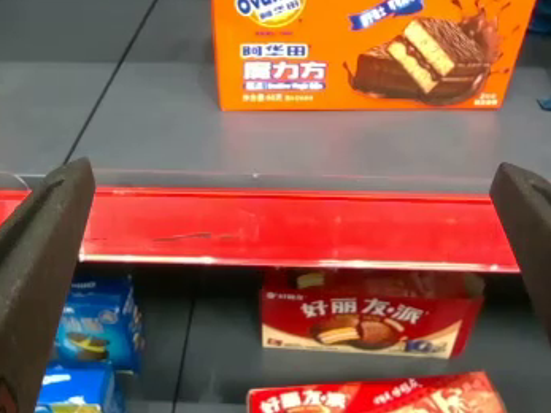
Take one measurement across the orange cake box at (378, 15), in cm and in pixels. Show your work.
Real span ≈ 17.0 cm
Endpoints: (213, 15), (529, 15)
Apparent span = 529 - 213 = 316 px
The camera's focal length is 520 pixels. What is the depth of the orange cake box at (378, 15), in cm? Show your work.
Depth = focal length × real span / apparent span = 520 × 17.0 / 316 = 28.0 cm
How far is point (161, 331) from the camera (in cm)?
66.5
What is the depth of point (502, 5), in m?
0.28
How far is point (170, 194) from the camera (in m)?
0.27
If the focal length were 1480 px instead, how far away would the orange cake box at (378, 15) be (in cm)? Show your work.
Depth = focal length × real span / apparent span = 1480 × 17.0 / 316 = 79.6 cm
